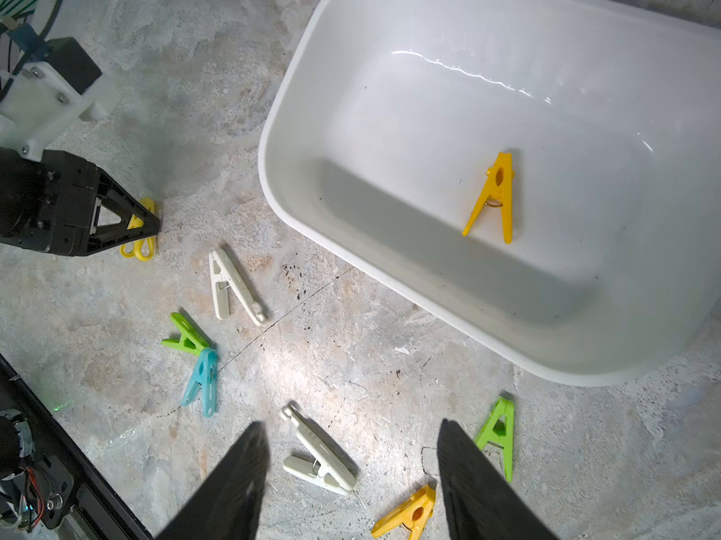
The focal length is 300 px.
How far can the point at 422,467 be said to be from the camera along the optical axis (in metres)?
0.230

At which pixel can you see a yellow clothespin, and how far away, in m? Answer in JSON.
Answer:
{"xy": [493, 198], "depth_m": 0.214}

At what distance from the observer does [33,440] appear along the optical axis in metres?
0.320

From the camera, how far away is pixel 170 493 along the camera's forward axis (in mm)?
283

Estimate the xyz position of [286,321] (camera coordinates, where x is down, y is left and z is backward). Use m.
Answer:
(0.041, 0.064, -0.259)

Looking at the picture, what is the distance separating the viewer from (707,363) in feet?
0.632

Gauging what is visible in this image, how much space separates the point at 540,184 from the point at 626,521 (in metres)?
0.208

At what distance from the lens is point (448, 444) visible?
8.8 centimetres

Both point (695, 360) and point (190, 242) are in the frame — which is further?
point (190, 242)

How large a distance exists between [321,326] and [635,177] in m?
0.234

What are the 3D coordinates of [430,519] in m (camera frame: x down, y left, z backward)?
(0.171, -0.050, -0.228)

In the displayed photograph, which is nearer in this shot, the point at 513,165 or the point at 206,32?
the point at 513,165

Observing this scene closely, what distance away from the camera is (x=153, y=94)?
0.974ft

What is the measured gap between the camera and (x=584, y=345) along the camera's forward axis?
0.577 ft

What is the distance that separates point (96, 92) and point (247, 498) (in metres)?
0.296

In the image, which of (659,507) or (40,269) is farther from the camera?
(40,269)

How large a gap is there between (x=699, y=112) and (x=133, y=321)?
44.5cm

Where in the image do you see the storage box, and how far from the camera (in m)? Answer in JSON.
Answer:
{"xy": [421, 93], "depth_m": 0.232}

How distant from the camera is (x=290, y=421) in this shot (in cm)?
25.5
